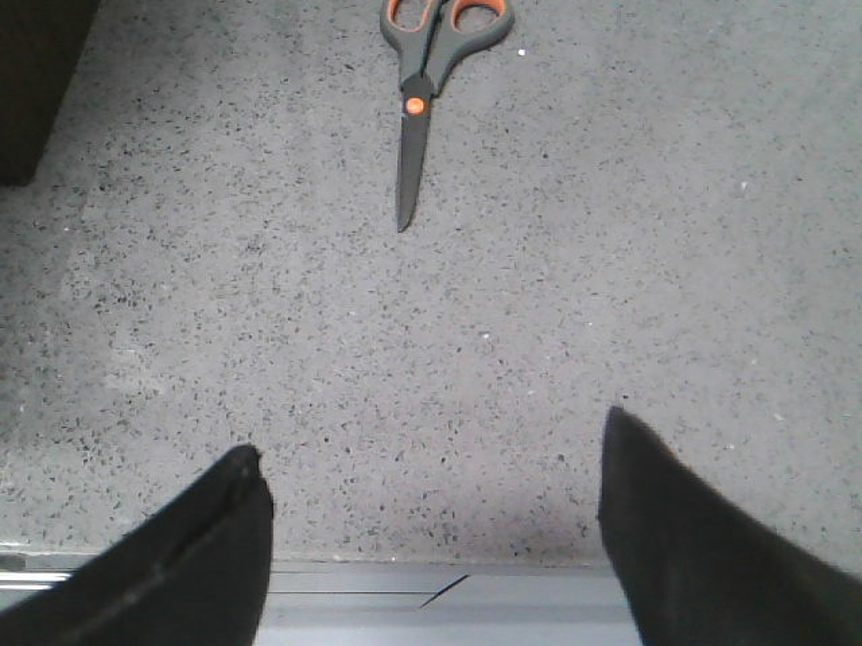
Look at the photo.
### Is the gripper going to be short of the scissors at pixel [428, 47] even after moving 200 millimetres in the direction it points? (yes/no)
yes

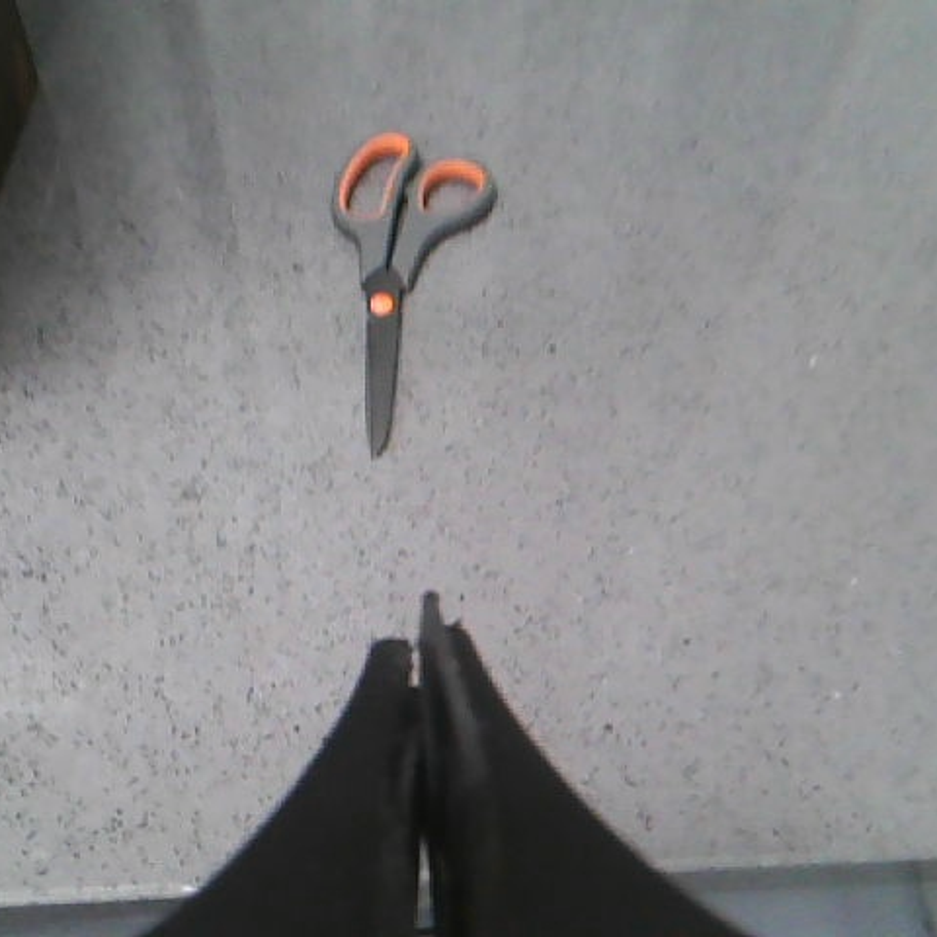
### Is the gripper going to be short of the scissors at pixel [395, 235] even after moving 710 millimetres in the direction it points? (yes/no)
no

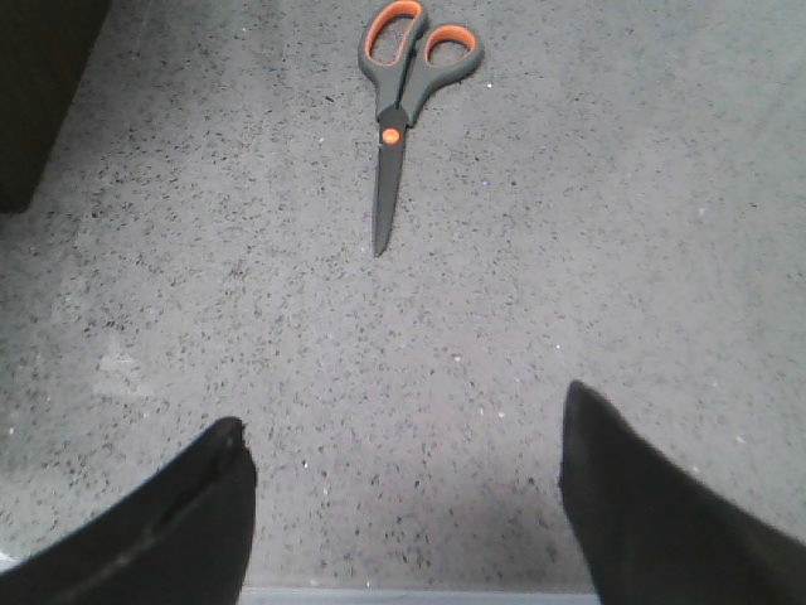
### Is the gripper going to be short of the scissors at pixel [404, 81] even after moving 170 millimetres in the direction it points? (yes/no)
yes

